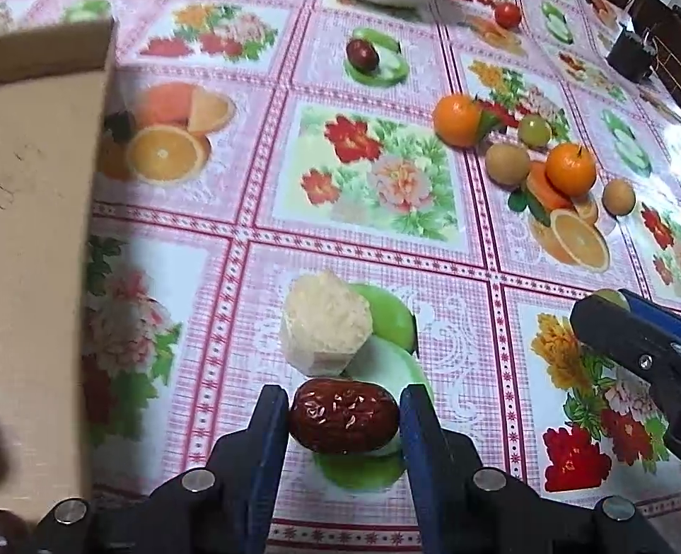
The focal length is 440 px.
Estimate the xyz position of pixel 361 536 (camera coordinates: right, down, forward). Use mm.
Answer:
(7, 90, 133)

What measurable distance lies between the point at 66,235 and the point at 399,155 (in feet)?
0.59

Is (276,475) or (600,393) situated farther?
(600,393)

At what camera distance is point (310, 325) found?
0.14 metres

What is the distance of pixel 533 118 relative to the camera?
10.75 inches

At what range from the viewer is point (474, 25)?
1.259 ft

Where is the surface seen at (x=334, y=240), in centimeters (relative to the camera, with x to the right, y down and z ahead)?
(-0.3, -1.7, 20.1)

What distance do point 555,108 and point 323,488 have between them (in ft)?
1.13

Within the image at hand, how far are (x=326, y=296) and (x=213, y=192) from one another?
0.299 ft

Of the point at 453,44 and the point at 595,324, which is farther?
the point at 453,44

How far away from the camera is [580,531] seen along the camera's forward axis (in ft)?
0.21

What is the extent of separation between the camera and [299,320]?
142 mm

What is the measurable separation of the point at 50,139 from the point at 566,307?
11.57 inches

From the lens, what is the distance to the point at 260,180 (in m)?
0.21

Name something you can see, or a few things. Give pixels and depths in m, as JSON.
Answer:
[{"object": "red date", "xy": [344, 414], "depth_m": 0.114}]

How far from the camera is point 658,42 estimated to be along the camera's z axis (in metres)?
0.92

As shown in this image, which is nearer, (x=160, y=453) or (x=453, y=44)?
(x=160, y=453)

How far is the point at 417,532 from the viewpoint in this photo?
136 mm
